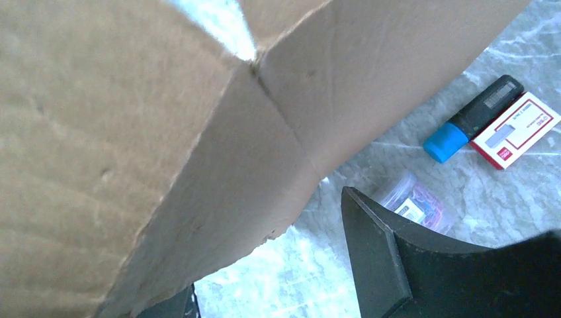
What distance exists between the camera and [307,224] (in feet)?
0.99

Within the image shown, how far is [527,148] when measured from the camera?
10.19 inches

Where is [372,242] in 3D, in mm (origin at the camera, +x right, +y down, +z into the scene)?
(29, 28, 96)

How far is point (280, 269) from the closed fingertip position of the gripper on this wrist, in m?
0.18

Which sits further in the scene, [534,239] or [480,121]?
[480,121]

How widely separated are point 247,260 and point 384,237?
253 mm

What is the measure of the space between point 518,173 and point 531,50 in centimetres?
12.4

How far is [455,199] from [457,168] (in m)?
0.03

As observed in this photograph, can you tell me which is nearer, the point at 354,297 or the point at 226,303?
the point at 354,297

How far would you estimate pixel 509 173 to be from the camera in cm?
27.2

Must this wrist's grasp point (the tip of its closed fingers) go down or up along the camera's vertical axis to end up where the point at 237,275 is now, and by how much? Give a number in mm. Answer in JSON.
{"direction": "down", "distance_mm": 109}

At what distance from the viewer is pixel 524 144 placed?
259 mm

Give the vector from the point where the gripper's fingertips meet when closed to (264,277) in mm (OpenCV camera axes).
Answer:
(-16, 108, 154)

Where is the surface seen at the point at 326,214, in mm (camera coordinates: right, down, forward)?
(43, 59, 300)

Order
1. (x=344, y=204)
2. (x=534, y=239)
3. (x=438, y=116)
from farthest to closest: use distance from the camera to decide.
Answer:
(x=438, y=116) > (x=344, y=204) > (x=534, y=239)

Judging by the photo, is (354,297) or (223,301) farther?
(223,301)

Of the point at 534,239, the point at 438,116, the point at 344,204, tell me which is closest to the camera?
the point at 534,239

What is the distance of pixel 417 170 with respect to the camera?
0.947 ft

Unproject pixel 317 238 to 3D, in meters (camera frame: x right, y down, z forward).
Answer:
(0.033, 0.084, 0.298)

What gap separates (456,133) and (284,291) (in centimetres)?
23.1

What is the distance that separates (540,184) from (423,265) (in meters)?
0.29

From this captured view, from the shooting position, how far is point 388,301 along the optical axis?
8.2 centimetres

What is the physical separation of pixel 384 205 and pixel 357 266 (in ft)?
0.43

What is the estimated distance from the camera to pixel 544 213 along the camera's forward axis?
262 millimetres

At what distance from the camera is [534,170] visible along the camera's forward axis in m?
0.27

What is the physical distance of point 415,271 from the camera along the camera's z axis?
0.07m

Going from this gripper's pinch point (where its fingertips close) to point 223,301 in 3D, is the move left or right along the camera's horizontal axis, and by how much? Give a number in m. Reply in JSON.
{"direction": "left", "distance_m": 0.062}
